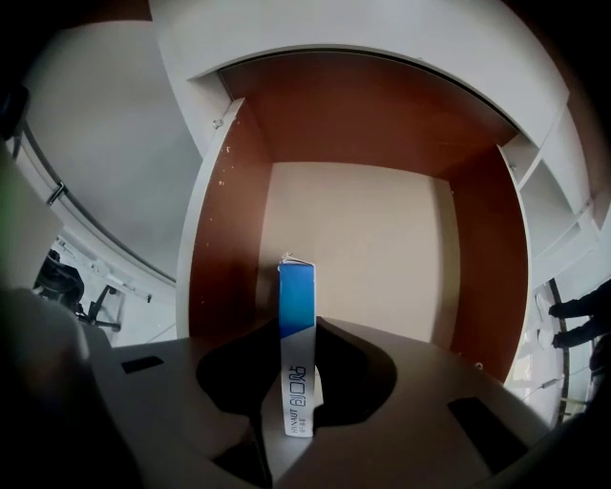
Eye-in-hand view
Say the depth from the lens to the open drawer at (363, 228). It's 15.1 cm away.
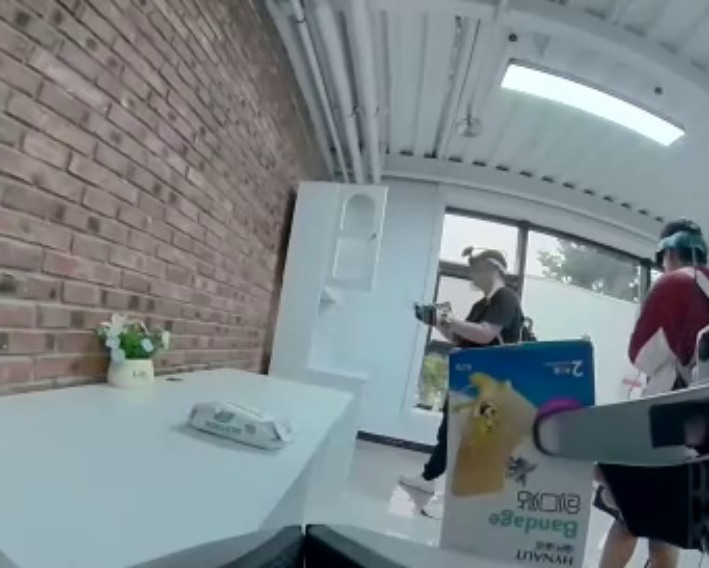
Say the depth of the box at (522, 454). It's 16.0 cm away.
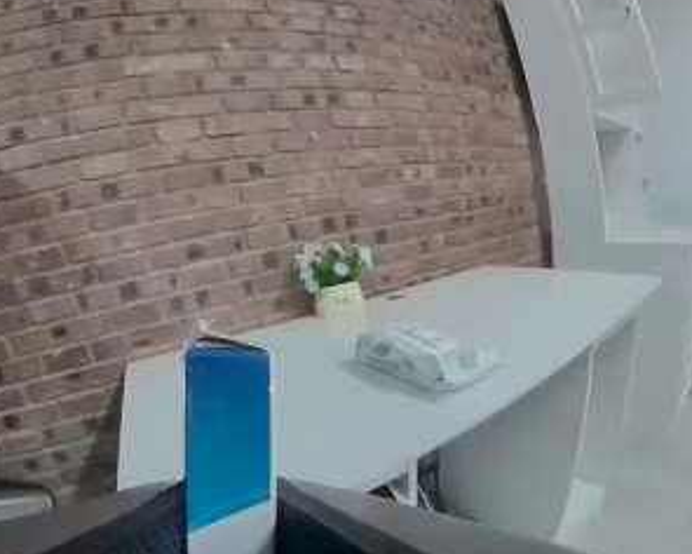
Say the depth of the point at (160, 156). It's 72.5 cm away.
